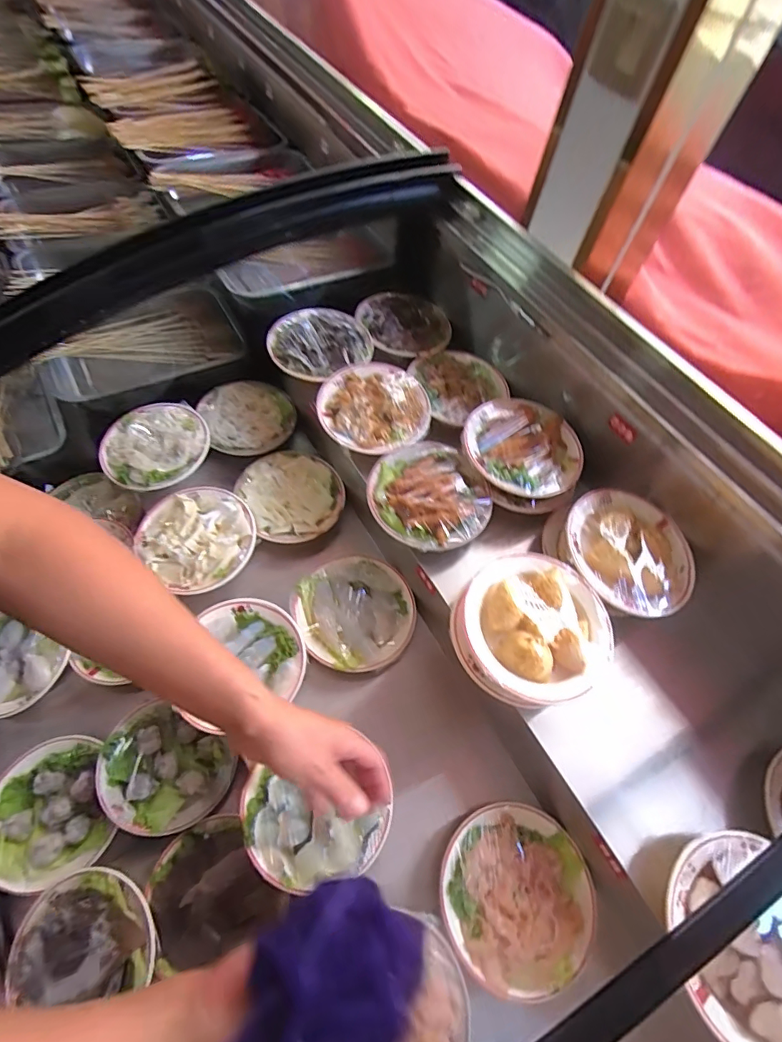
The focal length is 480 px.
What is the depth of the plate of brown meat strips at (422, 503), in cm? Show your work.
Opposite edges: (367, 501), (492, 501)
Actual span ≈ 15.4 cm
Span in the image = 492 − 367 = 125 px
Depth = focal length × actual span / span in the image = 480 × 15.4 / 125 = 59.1 cm
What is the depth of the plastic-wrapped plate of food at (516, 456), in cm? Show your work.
Opposite edges: (463, 447), (582, 447)
Actual span ≈ 15.1 cm
Span in the image = 582 − 463 = 119 px
Depth = focal length × actual span / span in the image = 480 × 15.1 / 119 = 60.9 cm
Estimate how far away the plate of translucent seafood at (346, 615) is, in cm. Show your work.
Opposite edges: (292, 614), (417, 614)
Actual span ≈ 15.9 cm
Span in the image = 417 − 292 = 125 px
Depth = focal length × actual span / span in the image = 480 × 15.9 / 125 = 61.1 cm
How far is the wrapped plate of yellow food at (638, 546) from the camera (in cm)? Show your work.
Opposite edges: (569, 553), (692, 553)
Actual span ≈ 14.0 cm
Span in the image = 692 − 569 = 123 px
Depth = focal length × actual span / span in the image = 480 × 14.0 / 123 = 54.6 cm
